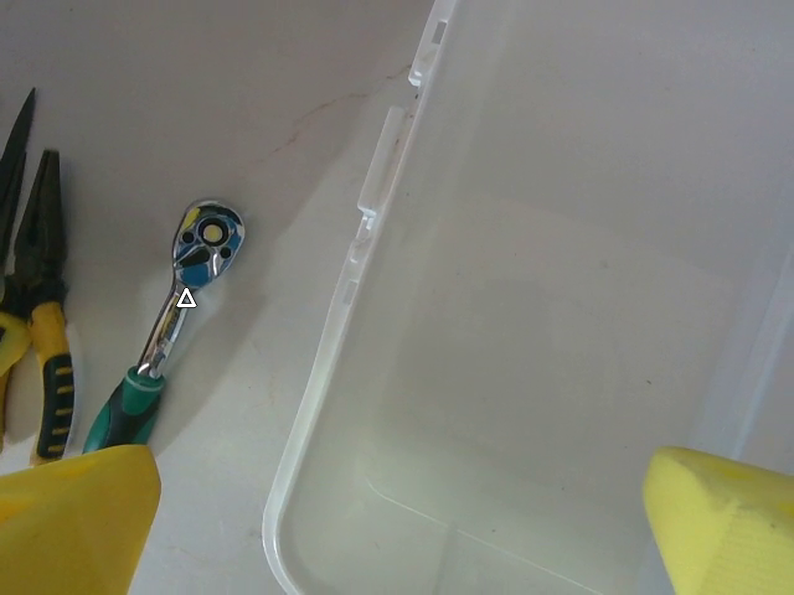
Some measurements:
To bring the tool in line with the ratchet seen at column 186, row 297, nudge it left.
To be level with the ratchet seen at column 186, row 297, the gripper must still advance 13.0 cm.
